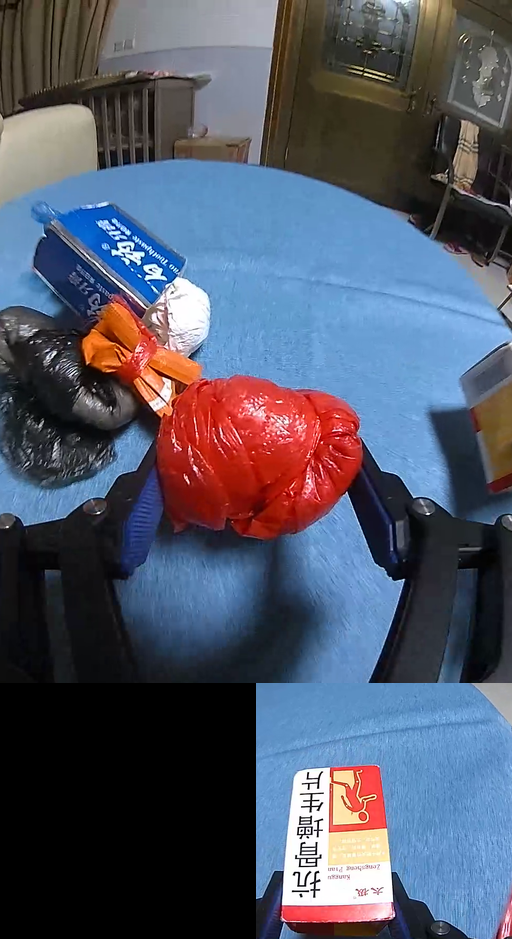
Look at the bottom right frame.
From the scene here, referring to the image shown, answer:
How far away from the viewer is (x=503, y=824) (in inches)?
6.69

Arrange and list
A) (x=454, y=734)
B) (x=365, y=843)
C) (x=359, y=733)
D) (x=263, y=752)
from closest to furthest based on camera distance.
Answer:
(x=365, y=843)
(x=454, y=734)
(x=359, y=733)
(x=263, y=752)

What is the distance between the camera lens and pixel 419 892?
0.156 m

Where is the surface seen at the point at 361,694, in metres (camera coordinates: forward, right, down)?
(0.326, -0.026, -0.157)

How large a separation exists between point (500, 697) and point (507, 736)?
1.289 m

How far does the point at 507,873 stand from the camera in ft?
0.497

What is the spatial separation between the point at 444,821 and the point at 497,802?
0.143 feet

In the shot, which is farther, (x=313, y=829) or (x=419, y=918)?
(x=313, y=829)

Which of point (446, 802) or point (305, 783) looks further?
point (446, 802)

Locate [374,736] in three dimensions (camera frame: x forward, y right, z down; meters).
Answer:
(0.259, -0.009, -0.075)

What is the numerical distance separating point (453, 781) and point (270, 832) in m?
0.162

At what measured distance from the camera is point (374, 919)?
0.093 meters

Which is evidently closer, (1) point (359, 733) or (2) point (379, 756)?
(2) point (379, 756)

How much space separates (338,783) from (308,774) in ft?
0.055

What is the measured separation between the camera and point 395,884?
0.350 feet

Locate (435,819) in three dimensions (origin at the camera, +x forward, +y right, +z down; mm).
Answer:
(185, 37, 6)

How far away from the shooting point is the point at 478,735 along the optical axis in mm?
225

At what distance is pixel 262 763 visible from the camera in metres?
0.287

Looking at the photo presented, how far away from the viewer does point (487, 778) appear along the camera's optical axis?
0.194 m

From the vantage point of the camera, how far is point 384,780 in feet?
0.720

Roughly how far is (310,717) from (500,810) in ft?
0.863

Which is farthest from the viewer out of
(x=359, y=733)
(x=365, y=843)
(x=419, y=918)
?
(x=359, y=733)

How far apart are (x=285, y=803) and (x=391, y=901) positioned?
0.568 ft
